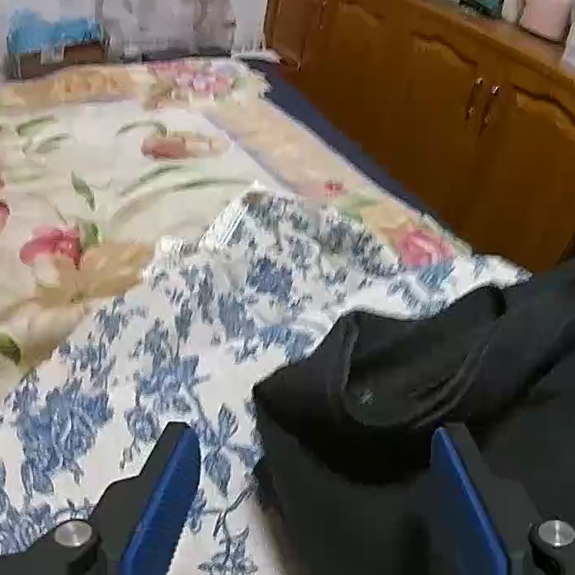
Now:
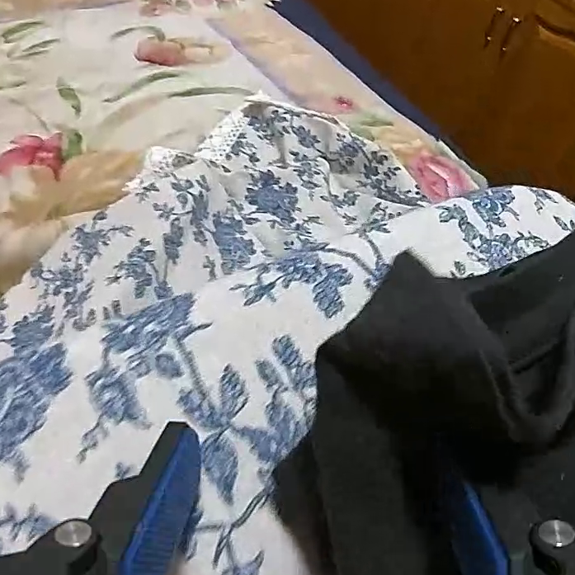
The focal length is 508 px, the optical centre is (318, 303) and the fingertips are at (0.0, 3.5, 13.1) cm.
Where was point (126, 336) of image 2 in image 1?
[153, 388]
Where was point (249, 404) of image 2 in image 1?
[239, 430]
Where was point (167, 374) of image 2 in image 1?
[182, 412]
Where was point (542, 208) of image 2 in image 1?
[478, 275]
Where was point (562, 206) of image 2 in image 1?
[497, 271]
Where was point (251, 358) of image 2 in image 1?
[240, 399]
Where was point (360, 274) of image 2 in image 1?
[320, 336]
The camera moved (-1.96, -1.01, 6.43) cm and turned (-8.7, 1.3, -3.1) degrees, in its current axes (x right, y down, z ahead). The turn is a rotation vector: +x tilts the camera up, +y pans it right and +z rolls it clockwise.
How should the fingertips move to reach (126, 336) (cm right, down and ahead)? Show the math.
Same point in image 1: (153, 388)
Lens distortion: too large to triangulate
Depth ≈ 14.6 cm
Right of the camera ≈ -5.8 cm
Down from the camera ≈ 1.0 cm
From the fingertips = (right, down, depth) - fingertips = (-5.8, 1.0, 14.6) - (0.0, 3.5, 13.1) = (-5.8, -2.5, 1.5) cm
If I closed now, would that point be between the fingertips? no
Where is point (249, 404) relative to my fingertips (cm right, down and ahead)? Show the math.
Same point in image 1: (239, 430)
Lens distortion: small
Corrected for the turn = (239, 430) rotated by (8.7, -1.3, 3.1) degrees = (225, 346)
Shift in y = 346 - 404 = -58 px
Pixels from centre = 346 - 303 = 43 px
Depth = (focal length * move down - pixels from centre * move ahead) / shift = (508 * (-1.01) - 43 * 6.43) / (-58) = (-513.08 - 276.49) / (-58) = -789.57 / (-58) = 13.6 cm
Right of the camera = (x - centre x) * depth / focal length = (249 - 318) * 13.6 / 508 = -1.8 cm
Down from the camera = (y - centre y) * depth / focal length = (404 - 303) * 13.6 / 508 = 2.7 cm
From the fingertips = (right, down, depth) - fingertips = (-1.8, 2.7, 13.6) - (0.0, 3.5, 13.1) = (-1.8, -0.8, 0.5) cm
If I closed now, would that point be between the fingertips? maybe
